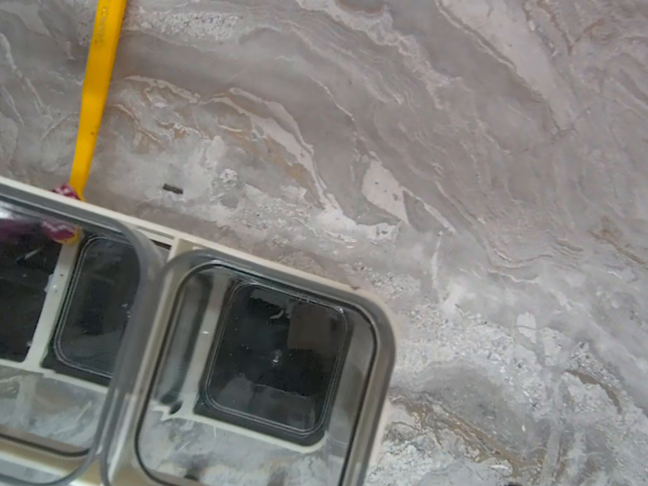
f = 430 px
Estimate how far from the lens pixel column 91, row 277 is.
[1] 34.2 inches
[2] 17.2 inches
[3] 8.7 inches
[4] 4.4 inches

[3] 8.7 inches

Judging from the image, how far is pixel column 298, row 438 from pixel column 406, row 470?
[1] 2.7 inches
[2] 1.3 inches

[1] 2.7 inches

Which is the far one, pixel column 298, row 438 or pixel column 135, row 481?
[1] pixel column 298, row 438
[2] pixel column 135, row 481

[1] pixel column 298, row 438

